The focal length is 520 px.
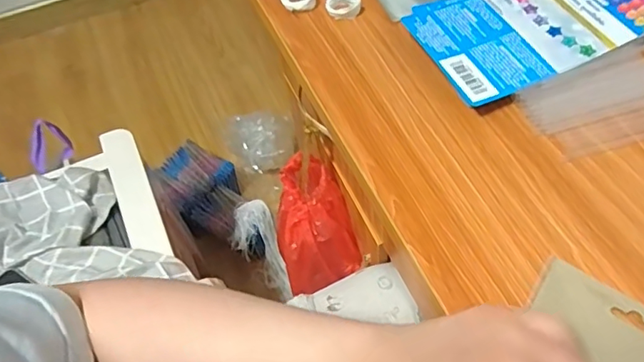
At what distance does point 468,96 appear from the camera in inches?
15.90

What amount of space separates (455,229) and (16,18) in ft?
5.93

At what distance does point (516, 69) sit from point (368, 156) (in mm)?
142

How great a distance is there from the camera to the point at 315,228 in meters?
0.63

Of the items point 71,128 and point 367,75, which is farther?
point 71,128

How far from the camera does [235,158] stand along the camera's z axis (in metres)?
1.31

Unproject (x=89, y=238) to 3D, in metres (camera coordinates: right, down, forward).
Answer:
(-0.337, 0.084, 0.780)

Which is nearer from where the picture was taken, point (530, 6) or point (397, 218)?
point (397, 218)

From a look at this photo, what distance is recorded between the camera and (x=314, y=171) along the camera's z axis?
2.089 feet

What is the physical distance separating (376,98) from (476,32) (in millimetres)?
105

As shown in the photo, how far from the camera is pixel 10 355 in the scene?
29.8 cm

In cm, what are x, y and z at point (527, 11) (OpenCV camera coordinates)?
(18.3, -15.0, 45.9)

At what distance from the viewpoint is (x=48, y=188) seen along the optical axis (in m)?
0.83

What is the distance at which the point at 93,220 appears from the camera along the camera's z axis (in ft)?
2.61

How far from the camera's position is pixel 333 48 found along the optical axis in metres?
0.47

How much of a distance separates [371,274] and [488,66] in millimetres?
255

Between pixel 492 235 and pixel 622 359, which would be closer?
pixel 622 359

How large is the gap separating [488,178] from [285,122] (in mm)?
978

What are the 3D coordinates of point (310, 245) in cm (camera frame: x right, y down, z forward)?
(-1.3, 7.9, 63.5)

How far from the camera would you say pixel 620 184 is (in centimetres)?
36.3

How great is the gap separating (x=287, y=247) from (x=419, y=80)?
0.980ft

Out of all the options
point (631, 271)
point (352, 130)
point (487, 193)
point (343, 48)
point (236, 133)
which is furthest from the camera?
point (236, 133)

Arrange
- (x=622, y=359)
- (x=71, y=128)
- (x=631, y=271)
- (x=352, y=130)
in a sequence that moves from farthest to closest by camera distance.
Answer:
(x=71, y=128), (x=352, y=130), (x=631, y=271), (x=622, y=359)
